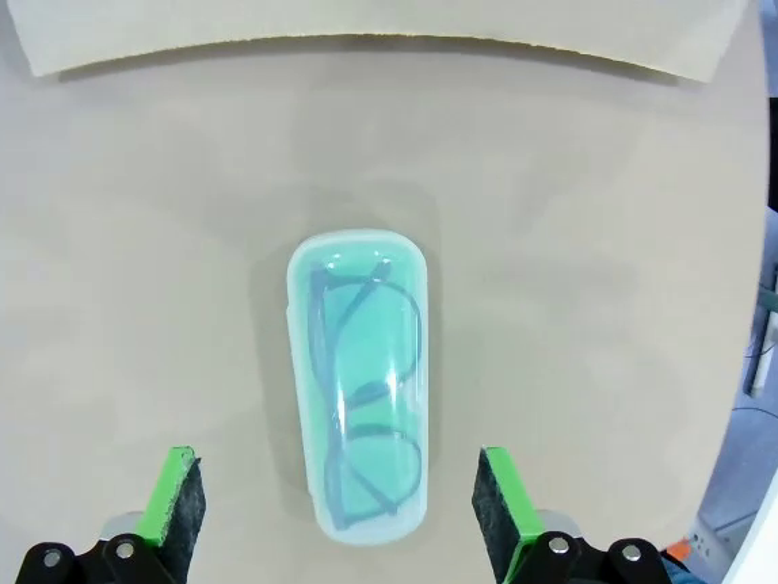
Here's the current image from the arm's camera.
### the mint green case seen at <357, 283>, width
Approximately 6.0 cm.

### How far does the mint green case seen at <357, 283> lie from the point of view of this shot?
I'd estimate 20.4 cm.

